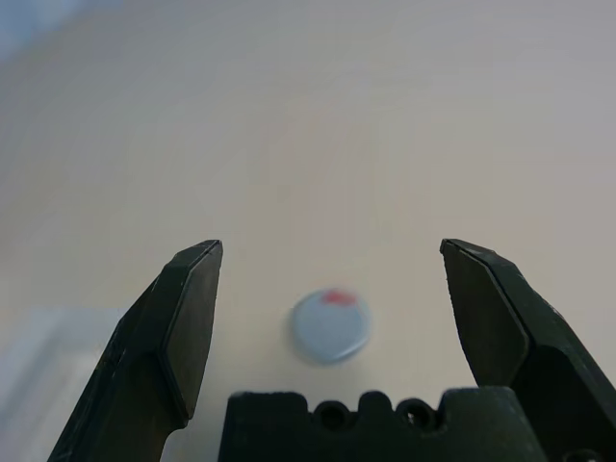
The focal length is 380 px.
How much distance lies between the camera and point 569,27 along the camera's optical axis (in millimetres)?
433

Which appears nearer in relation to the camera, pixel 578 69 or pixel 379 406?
pixel 379 406

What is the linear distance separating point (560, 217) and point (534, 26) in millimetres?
320

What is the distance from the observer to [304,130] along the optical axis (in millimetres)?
390

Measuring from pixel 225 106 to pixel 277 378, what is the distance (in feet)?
1.144

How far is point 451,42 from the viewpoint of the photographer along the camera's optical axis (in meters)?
0.463

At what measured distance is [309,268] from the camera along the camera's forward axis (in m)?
0.270

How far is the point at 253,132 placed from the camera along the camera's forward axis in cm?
40.5

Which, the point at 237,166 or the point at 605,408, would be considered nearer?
the point at 605,408

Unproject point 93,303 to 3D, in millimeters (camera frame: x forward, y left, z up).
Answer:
(284, 158, -56)

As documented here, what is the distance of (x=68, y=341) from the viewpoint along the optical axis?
10.41 inches

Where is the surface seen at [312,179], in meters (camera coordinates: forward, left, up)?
(0.335, -0.009, 0.045)

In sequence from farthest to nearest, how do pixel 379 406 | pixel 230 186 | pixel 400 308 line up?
pixel 230 186 → pixel 400 308 → pixel 379 406

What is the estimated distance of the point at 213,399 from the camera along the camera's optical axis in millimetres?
217

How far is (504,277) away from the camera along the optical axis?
95 mm

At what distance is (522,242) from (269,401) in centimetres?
24.6

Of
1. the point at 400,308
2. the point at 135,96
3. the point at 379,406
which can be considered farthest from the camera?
the point at 135,96

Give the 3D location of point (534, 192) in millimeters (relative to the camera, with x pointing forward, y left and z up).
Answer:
(280, -173, 28)

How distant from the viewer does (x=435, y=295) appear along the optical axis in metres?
0.239

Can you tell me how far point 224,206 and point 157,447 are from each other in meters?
0.260

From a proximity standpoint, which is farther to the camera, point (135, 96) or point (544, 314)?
point (135, 96)

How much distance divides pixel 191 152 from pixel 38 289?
18.9 cm

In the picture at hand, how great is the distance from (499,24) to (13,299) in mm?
601
